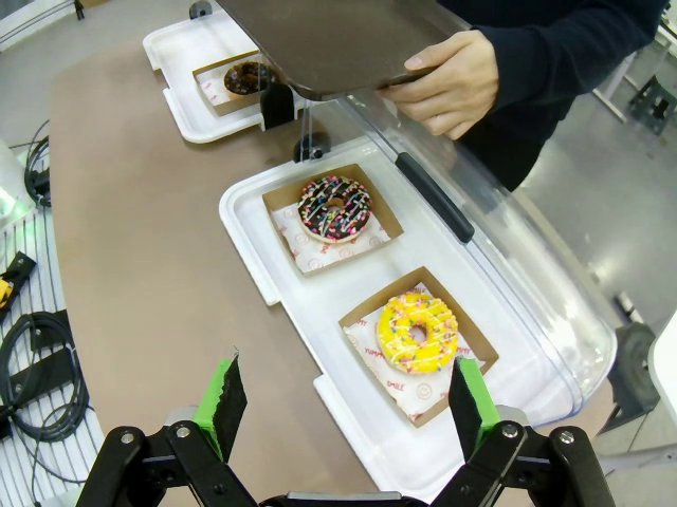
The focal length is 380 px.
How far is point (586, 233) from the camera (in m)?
1.715
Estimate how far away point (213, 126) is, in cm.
57.2
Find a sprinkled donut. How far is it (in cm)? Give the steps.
Location: (334, 205)
Opposite edges: (298, 209), (370, 209)
Apparent size = 370 - 298 = 72 px
True size: about 9.0 cm
Distance from the camera = focal length * true size / apparent size = 380 * 9.0 / 72 = 47.5 cm
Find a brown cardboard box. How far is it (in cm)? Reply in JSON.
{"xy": [288, 194], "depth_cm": 49.9}
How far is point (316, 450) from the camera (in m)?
0.376
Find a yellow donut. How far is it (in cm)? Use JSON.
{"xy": [409, 311], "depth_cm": 41.9}
